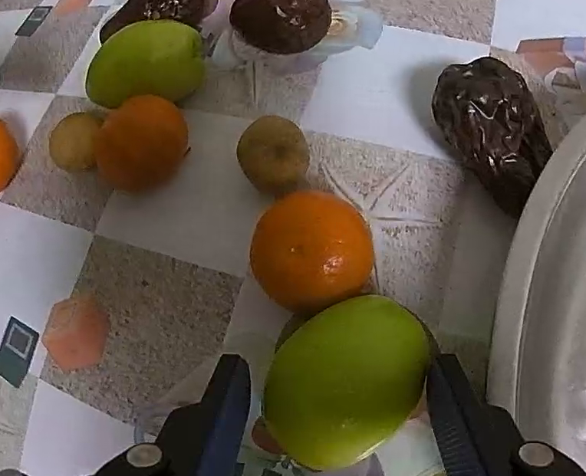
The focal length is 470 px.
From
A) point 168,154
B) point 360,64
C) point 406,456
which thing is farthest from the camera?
point 360,64

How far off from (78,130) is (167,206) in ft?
0.163

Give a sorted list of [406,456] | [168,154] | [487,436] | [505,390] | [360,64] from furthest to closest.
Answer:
1. [360,64]
2. [168,154]
3. [406,456]
4. [505,390]
5. [487,436]

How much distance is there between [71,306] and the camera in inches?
6.57

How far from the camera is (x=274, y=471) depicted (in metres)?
0.135

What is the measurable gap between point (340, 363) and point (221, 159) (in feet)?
0.321

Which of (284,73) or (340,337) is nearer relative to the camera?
(340,337)

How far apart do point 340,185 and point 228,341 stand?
6.7 cm

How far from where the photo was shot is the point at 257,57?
0.196 metres

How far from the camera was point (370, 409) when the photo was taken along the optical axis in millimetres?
110

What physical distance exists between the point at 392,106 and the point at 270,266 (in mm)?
84

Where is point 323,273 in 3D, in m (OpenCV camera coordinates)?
(0.008, 0.010, 0.129)

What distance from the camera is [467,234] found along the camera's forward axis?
15.2 centimetres

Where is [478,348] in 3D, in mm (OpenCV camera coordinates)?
(58, 35, 138)

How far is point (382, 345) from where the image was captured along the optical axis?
0.115 metres

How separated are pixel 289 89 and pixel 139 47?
63 mm

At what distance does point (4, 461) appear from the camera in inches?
5.85

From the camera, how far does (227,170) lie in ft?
0.578

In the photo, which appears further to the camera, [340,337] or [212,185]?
[212,185]

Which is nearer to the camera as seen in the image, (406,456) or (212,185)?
(406,456)

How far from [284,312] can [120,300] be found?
0.062 m

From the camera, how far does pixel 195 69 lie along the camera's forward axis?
178 millimetres

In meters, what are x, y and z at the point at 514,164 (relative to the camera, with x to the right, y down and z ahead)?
(0.069, -0.024, 0.136)
